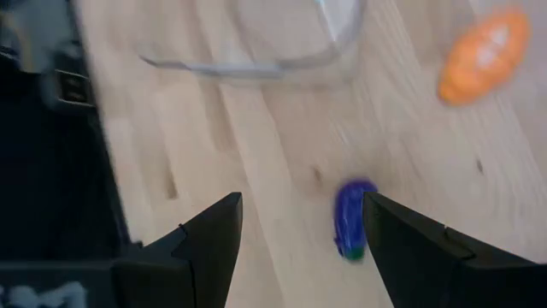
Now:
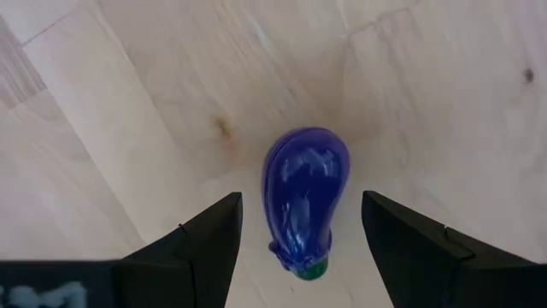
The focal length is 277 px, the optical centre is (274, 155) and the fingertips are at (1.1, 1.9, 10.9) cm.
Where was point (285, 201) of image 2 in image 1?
[344, 218]
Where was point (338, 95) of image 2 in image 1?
[378, 168]
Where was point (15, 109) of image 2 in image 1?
[220, 153]
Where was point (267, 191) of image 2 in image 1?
[336, 212]
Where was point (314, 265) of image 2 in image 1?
[356, 248]
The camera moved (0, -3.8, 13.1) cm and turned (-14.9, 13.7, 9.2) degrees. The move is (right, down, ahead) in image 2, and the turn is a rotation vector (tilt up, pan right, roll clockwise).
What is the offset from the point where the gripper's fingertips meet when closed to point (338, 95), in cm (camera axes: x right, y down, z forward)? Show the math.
Same point in image 1: (378, 168)
Lens distortion: small
Corrected for the turn = (378, 168) rotated by (14.9, -13.7, -9.2) degrees = (304, 85)
Disparity in x = 304 - 338 = -34 px
Pixels from centre = 304 - 274 = 30 px
Depth = (focal length * move right - pixels from centre * move ahead) / disparity = (277 * 0 - 30 * 13.1) / (-34) = (0 - 393) / (-34) = -393 / (-34) = 11.6 cm
Right of the camera = (x - centre x) * depth / focal length = (338 - 274) * 11.6 / 277 = 2.7 cm
Down from the camera = (y - centre y) * depth / focal length = (95 - 155) * 11.6 / 277 = -2.5 cm
From the fingertips = (right, down, depth) - fingertips = (2.7, -2.5, 11.6) - (1.1, 1.9, 10.9) = (1.6, -4.4, 0.7) cm
Between the fingers? no
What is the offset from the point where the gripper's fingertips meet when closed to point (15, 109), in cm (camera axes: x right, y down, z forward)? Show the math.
Same point in image 1: (220, 153)
Lens distortion: small
Corrected for the turn = (220, 153) rotated by (14.9, -13.7, -9.2) degrees = (137, 92)
Disparity in x = 137 - 15 = 122 px
Pixels from centre = 137 - 274 = -137 px
Depth = (focal length * move right - pixels from centre * move ahead) / disparity = (277 * 0 - (-137) * 13.1) / 122 = (0 - (-1794.7)) / 122 = 1794.7 / 122 = 14.7 cm
Right of the camera: about -13.9 cm
Down from the camera: about -2.5 cm
From the fingertips = (right, down, depth) - fingertips = (-13.9, -2.5, 14.7) - (1.1, 1.9, 10.9) = (-15.0, -4.4, 3.8) cm
Between the fingers? no
